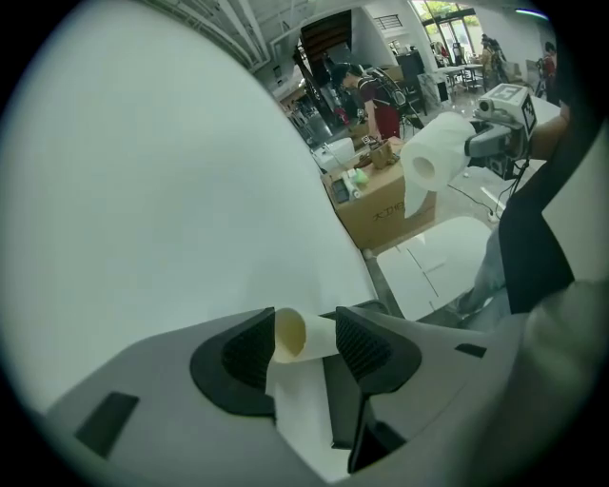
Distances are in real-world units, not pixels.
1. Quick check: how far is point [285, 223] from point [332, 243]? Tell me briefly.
31.3 cm
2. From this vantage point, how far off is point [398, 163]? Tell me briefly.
88.7 cm.
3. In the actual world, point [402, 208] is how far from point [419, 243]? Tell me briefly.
I get 42.1 cm.
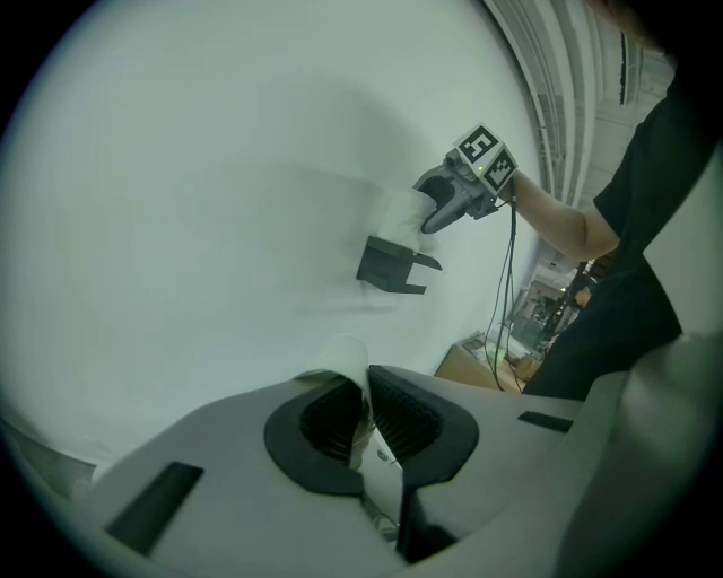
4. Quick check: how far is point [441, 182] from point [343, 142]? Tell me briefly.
18.8 cm
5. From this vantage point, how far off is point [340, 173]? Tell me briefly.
26.7 cm.
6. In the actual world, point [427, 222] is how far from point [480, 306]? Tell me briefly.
I get 115.5 cm.
